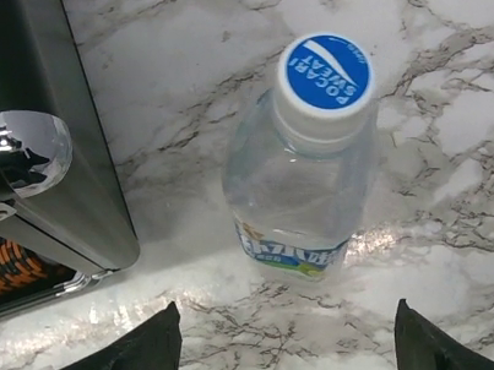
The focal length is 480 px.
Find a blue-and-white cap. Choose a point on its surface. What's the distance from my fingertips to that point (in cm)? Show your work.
Where the fingertips would meet: at (287, 321), depth ≈ 14.9 cm
Blue-and-white cap: at (324, 88), depth ≈ 13.2 cm
Ahead = object depth − fingertip depth = 13.2 − 14.9 = -1.7 cm
Right of the fingertips ≈ 1.1 cm
Down from the fingertips ≈ -6.6 cm
Total distance = √(ahead² + right² + down²) = √((-1.7)² + 1.1² + (-6.6)²) = 6.9 cm
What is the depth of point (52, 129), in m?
0.111
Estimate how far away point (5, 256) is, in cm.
29.0
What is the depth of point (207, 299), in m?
0.333
